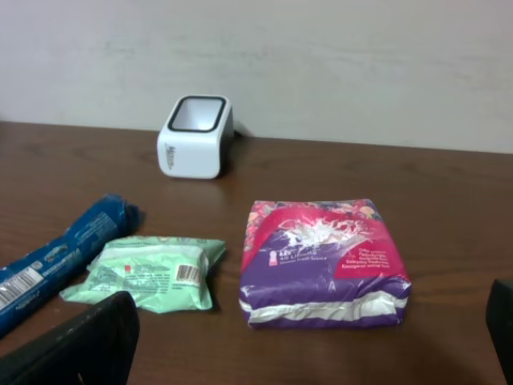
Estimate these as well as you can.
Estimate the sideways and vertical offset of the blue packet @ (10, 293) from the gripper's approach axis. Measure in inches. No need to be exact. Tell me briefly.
Move 9 inches to the left and 5 inches down.
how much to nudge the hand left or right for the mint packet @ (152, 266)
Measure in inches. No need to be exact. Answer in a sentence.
I need to move sideways to line up with the mint packet @ (152, 266), and the move is 5 inches to the left.
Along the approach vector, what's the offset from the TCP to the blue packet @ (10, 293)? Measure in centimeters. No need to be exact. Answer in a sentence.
The along-axis distance from the fingertips to the blue packet @ (10, 293) works out to 14 centimeters.
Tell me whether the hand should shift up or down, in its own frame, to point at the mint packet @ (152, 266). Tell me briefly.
Shift down.
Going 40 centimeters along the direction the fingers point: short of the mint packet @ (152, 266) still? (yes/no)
No.
